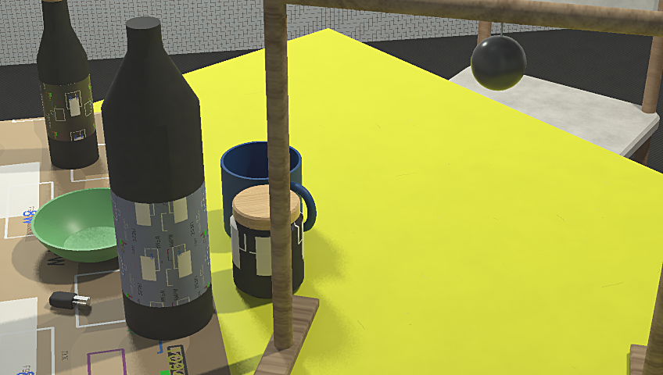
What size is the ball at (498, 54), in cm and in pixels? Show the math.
Actual span: about 4.2 cm
Endpoints: (498, 35), (498, 90)
Span in the image = 90 - 35 = 55 px
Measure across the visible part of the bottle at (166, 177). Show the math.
Actual span: about 8.5 cm
Endpoints: (109, 181), (204, 175)
Span in the image = sqrt((204 - 109)^2 + (181 - 175)^2) = 95 px
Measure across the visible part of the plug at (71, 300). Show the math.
Actual span: about 4.2 cm
Endpoints: (49, 298), (89, 303)
Span in the image = sqrt((89 - 49)^2 + (303 - 298)^2) = 40 px
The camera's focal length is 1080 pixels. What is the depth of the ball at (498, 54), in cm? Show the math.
Depth = focal length * actual span / span in the image = 1080 * 4.2 / 55 = 82.5 cm
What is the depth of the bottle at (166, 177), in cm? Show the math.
Depth = focal length * actual span / span in the image = 1080 * 8.5 / 95 = 96.6 cm
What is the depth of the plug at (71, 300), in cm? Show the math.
Depth = focal length * actual span / span in the image = 1080 * 4.2 / 40 = 113.4 cm
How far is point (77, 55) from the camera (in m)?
1.286
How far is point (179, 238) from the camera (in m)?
0.999
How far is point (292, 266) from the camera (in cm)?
109.8
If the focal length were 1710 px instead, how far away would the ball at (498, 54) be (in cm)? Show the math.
Depth = focal length * actual span / span in the image = 1710 * 4.2 / 55 = 130.6 cm
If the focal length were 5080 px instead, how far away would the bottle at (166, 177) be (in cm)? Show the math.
Depth = focal length * actual span / span in the image = 5080 * 8.5 / 95 = 454.5 cm
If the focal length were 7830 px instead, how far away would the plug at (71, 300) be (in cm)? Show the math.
Depth = focal length * actual span / span in the image = 7830 * 4.2 / 40 = 822.1 cm
